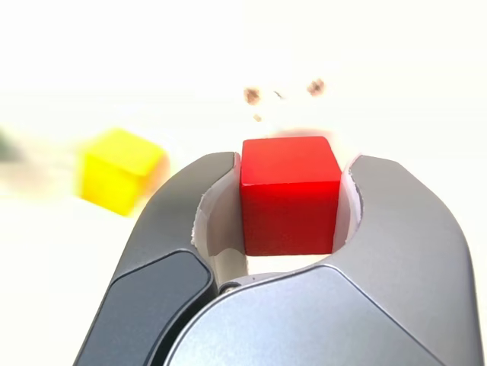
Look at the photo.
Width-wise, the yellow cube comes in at 1.8 inches.
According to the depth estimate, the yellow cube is 7.5 inches from the camera.
